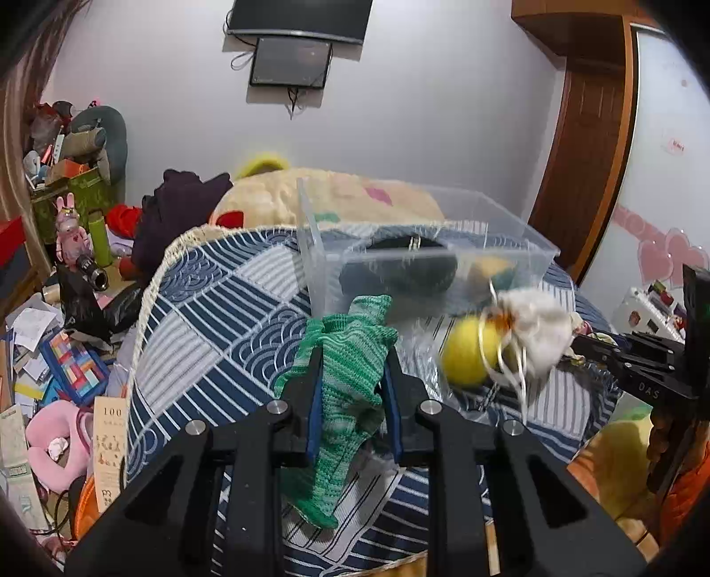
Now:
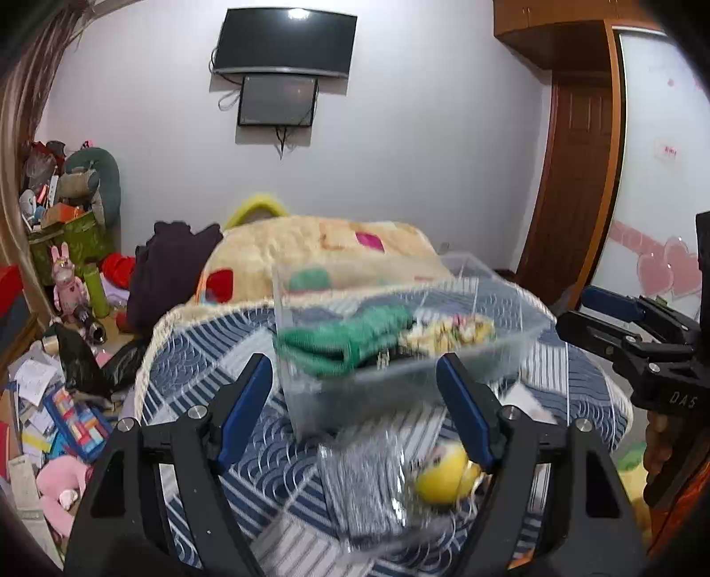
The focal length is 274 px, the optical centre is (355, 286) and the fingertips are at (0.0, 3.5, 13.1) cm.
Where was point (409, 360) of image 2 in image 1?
[438, 248]
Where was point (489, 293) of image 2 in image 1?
[498, 235]
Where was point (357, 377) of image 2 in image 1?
[390, 253]
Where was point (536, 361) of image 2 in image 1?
[545, 292]
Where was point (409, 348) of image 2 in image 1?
[436, 242]
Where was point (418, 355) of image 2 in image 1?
[445, 247]
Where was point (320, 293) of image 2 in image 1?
[335, 222]
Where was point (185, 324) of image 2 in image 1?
[200, 242]
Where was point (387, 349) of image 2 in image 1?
[419, 236]
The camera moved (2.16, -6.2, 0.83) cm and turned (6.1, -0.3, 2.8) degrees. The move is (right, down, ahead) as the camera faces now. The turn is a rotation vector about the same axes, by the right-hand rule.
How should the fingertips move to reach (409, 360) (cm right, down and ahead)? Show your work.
In image 1: (438, 248)
Lens distortion: small
With the camera's turn undone = (438, 248) rotated by (-6.1, 0.3, -2.8) degrees = (438, 273)
Disparity in y = 273 - 360 = -87 px
Pixels from centre = 273 - 286 = -13 px
Depth = (focal length · move down - pixels from centre · move ahead) / disparity = (274 · (-6.2) - (-13) · 0.83) / (-87) = (-1698.8 - (-10.79)) / (-87) = -1688.01 / (-87) = 19.4 cm
Right of the camera ≈ 4.0 cm
Down from the camera ≈ 5.4 cm
Offset = (right, down, depth) - fingertips = (4.0, 5.4, 19.4) - (0.0, 3.5, 13.1) = (4.0, 1.9, 6.3) cm
Would closing now pinch that exact spot? no
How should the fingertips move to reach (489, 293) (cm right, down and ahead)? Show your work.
In image 1: (498, 235)
Lens distortion: too large to triangulate
Depth ≈ 31.8 cm
Right of the camera ≈ 17.1 cm
Down from the camera ≈ 0.8 cm
Offset = (right, down, depth) - fingertips = (17.1, 0.8, 31.8) - (0.0, 3.5, 13.1) = (17.1, -2.7, 18.7) cm
Would closing now pinch that exact spot? no
